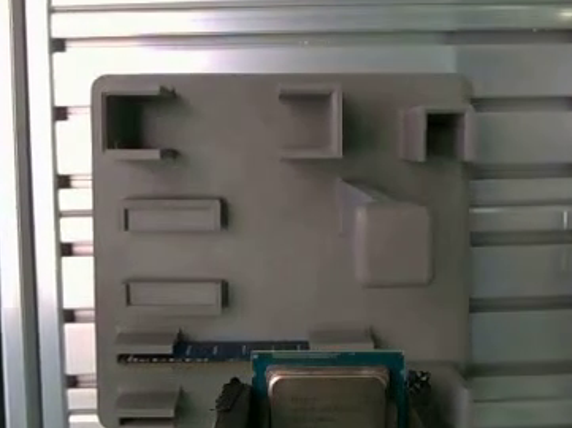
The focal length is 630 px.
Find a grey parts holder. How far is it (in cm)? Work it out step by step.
Location: (303, 211)
Edges: (96, 255), (468, 250)
Size in pixels = √((468 - 96)² + (255 - 250)²) = 372 px
Physical size ≈ 21.6 cm
Distance = focal length × physical size / size in pixels = 630 × 21.6 / 372 = 36.6 cm
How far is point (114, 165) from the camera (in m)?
0.36
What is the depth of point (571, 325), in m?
0.38
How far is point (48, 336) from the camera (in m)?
0.37
